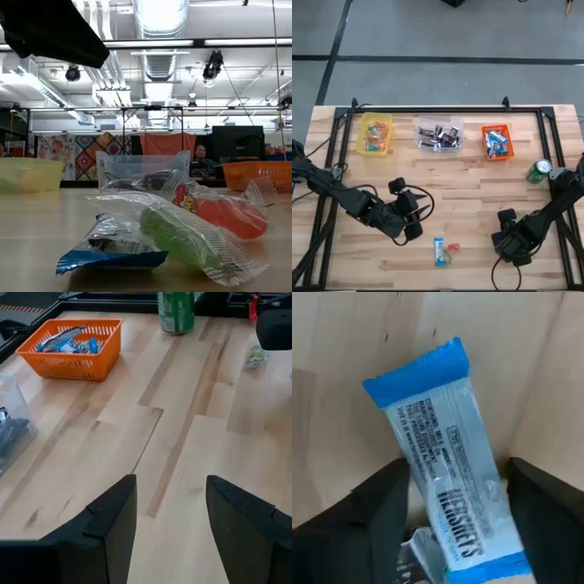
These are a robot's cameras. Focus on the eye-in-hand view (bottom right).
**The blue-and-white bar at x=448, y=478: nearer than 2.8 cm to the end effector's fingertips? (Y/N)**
Y

